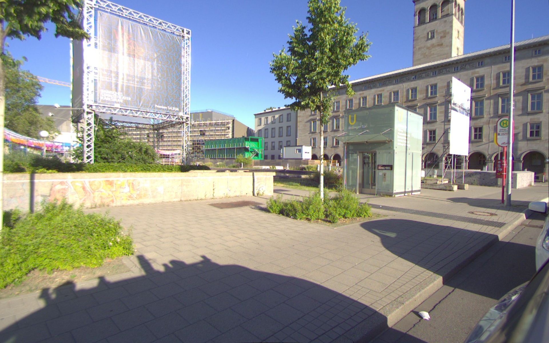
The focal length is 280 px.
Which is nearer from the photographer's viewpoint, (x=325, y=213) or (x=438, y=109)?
(x=325, y=213)

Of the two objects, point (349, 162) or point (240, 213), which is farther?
point (349, 162)

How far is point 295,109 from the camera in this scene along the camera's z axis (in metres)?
8.64

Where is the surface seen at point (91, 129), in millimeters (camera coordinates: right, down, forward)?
(-9522, -1986, 15085)

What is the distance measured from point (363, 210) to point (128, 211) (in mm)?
6266

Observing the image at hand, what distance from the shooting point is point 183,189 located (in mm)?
9523

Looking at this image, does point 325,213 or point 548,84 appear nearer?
point 325,213

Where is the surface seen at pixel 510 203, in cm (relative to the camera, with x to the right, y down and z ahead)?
(900, 129, 1067)

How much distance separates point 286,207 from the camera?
7816mm

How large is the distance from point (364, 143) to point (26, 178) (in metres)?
13.1

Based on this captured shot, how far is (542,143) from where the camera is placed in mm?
41990

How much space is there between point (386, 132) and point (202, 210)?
32.1 feet

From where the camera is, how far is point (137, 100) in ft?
48.1

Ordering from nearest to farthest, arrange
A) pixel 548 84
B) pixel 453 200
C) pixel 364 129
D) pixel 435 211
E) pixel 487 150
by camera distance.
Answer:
pixel 435 211 < pixel 453 200 < pixel 364 129 < pixel 548 84 < pixel 487 150

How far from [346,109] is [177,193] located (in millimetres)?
9926

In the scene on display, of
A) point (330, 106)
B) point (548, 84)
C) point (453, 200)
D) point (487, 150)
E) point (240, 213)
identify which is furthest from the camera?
point (487, 150)

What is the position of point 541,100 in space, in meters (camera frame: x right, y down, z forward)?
(44.55, -10.73, 46.63)

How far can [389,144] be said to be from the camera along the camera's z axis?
13437 millimetres

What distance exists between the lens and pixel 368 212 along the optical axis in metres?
8.04

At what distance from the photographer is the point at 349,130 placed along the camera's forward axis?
49.2 feet

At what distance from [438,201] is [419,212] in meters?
3.60

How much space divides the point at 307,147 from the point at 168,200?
55850mm

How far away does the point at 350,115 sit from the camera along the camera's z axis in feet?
49.2
